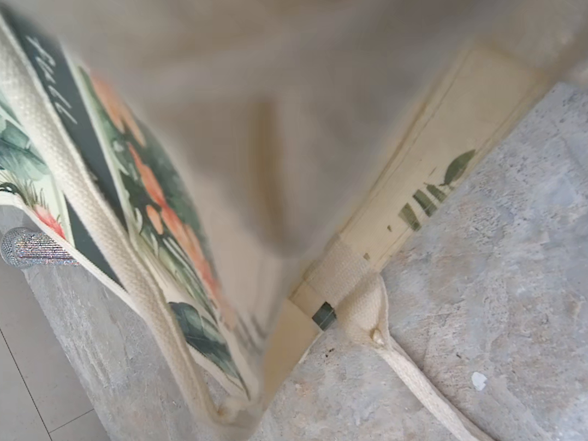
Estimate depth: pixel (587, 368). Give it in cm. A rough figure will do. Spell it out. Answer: Eighteen centimetres.
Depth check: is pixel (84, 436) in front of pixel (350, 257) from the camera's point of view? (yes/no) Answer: No.
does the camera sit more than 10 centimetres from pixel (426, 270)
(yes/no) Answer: Yes.
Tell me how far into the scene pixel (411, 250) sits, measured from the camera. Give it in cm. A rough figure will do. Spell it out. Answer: Twenty-one centimetres.
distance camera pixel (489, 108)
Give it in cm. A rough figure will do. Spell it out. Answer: Nineteen centimetres.
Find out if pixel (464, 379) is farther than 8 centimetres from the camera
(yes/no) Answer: Yes.
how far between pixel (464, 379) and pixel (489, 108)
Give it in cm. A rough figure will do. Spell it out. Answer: Thirteen centimetres.
